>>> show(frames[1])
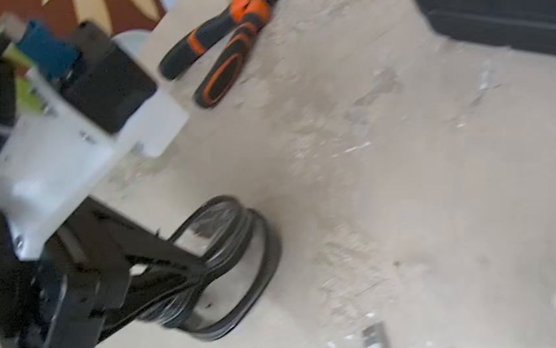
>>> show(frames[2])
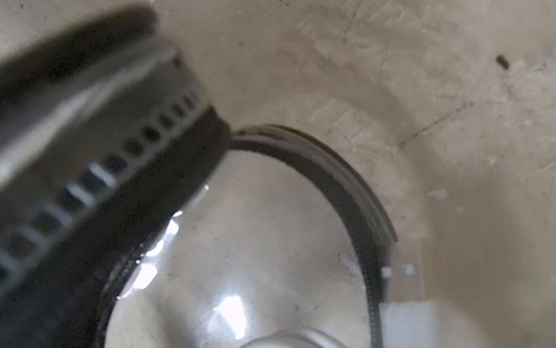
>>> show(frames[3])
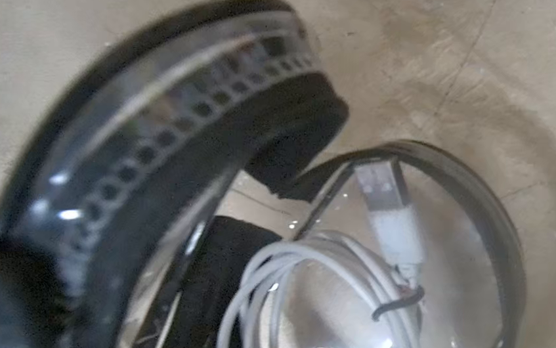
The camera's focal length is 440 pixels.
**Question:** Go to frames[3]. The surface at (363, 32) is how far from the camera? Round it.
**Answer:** 0.17 metres

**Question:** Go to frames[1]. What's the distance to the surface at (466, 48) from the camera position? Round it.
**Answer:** 0.34 metres

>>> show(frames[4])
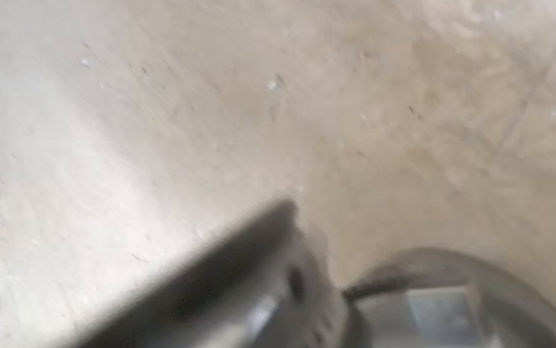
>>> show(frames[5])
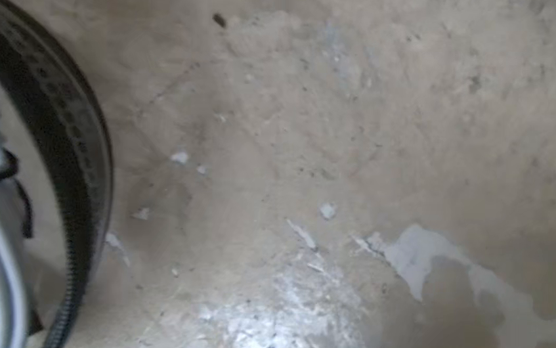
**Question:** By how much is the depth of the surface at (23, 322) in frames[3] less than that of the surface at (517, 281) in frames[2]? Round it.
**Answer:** 0.04 metres

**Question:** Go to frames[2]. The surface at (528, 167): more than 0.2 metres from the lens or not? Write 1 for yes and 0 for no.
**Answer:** 0

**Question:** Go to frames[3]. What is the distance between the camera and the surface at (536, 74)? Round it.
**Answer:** 0.13 metres

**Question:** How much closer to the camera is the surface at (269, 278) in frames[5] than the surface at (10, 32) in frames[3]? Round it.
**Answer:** 0.16 metres

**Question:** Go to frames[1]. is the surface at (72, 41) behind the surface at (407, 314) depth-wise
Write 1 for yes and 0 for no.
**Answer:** 0

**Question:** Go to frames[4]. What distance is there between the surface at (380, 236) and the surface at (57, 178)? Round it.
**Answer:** 0.14 metres

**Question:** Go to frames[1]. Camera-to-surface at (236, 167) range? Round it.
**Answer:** 0.43 metres

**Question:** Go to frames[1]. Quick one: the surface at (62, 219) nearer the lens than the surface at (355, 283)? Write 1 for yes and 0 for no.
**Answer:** 1

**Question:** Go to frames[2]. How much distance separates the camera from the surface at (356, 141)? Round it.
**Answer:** 0.13 metres

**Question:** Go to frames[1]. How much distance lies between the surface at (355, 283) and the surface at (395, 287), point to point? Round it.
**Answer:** 0.03 metres

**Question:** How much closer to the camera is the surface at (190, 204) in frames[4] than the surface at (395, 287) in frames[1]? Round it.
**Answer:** 0.12 metres

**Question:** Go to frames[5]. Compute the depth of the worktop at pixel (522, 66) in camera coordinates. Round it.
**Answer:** 0.10 metres

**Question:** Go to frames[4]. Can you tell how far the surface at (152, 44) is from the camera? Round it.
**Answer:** 0.18 metres

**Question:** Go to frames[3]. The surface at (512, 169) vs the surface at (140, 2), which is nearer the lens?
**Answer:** The surface at (512, 169)

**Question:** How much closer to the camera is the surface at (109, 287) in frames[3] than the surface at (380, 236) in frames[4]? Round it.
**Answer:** 0.04 metres

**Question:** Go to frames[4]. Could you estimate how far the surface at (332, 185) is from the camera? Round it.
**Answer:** 0.12 metres

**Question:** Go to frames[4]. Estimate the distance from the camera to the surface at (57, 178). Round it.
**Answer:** 0.20 metres

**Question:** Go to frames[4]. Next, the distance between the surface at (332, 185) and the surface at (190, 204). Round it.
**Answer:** 0.05 metres

